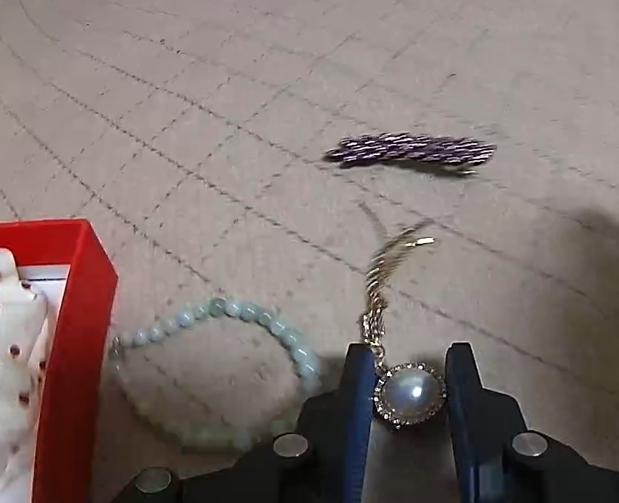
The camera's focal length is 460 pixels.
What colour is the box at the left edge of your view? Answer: The box is red.
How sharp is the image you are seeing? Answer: Somewhat soft and grainy
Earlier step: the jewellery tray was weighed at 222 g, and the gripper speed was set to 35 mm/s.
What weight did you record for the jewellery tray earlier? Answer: I recorded a weight of 222 g for the jewellery tray.
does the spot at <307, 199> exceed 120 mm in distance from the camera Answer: Yes.
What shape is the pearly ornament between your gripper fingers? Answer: Round, like a disc
